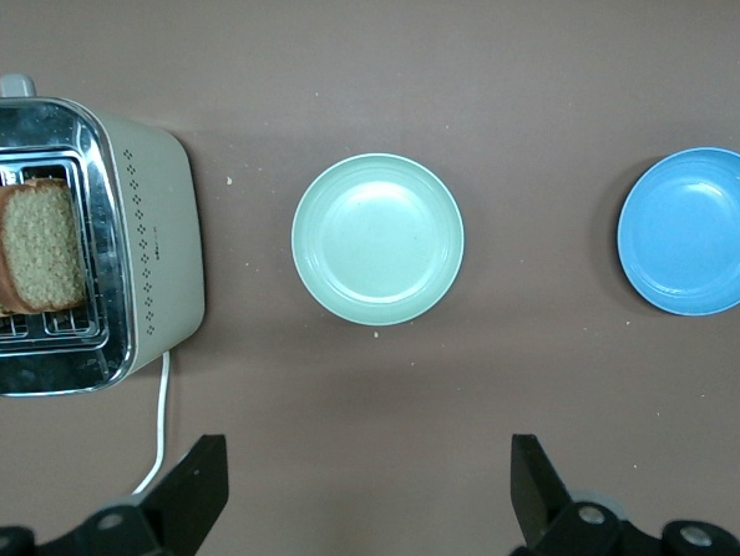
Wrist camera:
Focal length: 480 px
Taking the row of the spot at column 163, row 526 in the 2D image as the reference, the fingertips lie above it.
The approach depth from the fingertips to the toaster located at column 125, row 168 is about 25.8 cm.
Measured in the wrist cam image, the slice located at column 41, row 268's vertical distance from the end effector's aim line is 3.8 cm up.
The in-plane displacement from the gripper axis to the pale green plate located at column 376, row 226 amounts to 1.9 cm left and 6.8 cm up.
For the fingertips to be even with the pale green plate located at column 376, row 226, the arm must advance 41.2 cm.
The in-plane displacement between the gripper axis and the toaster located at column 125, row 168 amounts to 22.7 cm left and 12.0 cm up.
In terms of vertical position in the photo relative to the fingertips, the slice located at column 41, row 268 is further up.
